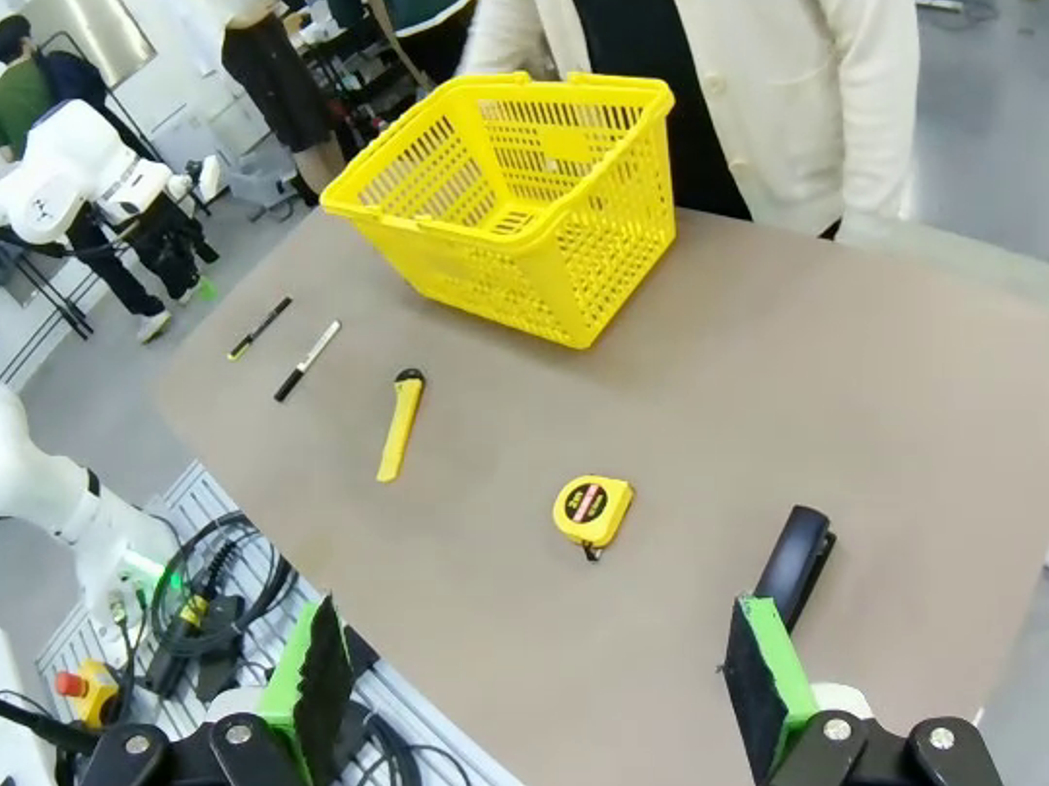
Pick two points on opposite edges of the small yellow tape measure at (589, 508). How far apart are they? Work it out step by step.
Real size ≈ 5.8 cm
Opposite edges: (575, 540), (604, 478)
Size in pixels = √((604 − 575)² + (540 − 478)²) = 68 px
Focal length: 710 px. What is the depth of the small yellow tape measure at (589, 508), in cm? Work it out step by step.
Depth = focal length × real size / size in pixels = 710 × 5.8 / 68 = 60.6 cm
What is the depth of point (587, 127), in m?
0.74
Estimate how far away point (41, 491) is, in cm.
70.1
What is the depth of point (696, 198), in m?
0.80
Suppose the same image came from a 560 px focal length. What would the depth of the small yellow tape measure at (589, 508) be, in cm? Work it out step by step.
Depth = focal length × real size / size in pixels = 560 × 5.8 / 68 = 47.8 cm
